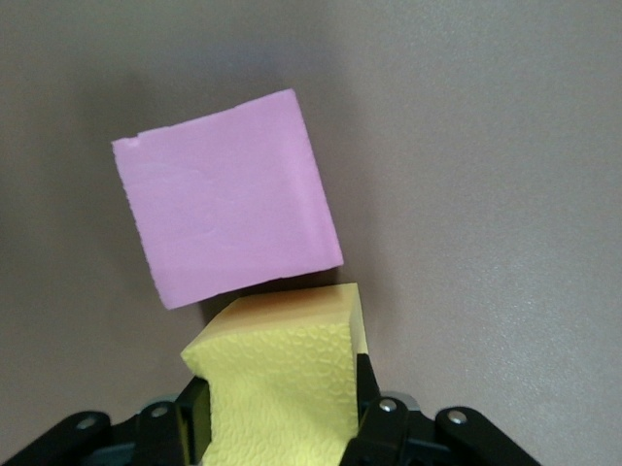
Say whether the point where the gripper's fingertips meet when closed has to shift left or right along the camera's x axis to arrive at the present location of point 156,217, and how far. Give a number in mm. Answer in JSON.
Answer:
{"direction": "left", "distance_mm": 41}

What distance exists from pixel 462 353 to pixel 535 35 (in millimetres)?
144

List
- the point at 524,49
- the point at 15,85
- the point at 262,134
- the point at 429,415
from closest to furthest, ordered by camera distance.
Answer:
the point at 262,134
the point at 524,49
the point at 429,415
the point at 15,85

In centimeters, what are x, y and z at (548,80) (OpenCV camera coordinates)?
(10.0, -6.6, 15.8)

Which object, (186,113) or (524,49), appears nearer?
(524,49)

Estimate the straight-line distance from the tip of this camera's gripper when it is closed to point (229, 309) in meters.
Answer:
0.04

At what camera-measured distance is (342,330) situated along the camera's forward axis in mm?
124

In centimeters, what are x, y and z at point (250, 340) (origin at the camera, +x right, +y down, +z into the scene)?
(-2.2, 3.6, 12.9)

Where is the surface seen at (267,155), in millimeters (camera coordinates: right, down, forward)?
(-14, -25, 119)

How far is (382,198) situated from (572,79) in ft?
0.30

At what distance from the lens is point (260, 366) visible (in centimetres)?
12.9

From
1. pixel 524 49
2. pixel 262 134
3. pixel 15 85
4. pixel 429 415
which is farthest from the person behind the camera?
pixel 15 85

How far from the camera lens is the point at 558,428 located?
170 mm

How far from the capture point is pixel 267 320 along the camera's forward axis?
14.1 cm

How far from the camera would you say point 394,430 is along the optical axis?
0.10 meters

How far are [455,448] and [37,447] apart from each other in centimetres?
10.8

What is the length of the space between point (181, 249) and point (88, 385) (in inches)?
5.75

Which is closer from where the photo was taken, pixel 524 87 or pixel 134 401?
pixel 524 87

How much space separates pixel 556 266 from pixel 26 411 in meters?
0.30

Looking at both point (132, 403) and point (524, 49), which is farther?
point (132, 403)

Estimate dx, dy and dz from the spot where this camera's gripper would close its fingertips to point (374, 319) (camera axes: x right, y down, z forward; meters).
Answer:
(0.040, -0.019, 0.017)

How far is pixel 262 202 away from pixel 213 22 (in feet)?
0.38

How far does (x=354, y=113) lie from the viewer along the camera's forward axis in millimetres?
174

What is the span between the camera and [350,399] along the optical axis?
12.3 centimetres

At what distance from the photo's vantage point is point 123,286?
0.662ft

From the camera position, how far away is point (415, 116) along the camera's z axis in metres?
0.17

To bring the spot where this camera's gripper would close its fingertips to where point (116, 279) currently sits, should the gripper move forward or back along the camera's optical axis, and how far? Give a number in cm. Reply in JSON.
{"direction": "forward", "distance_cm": 3.8}
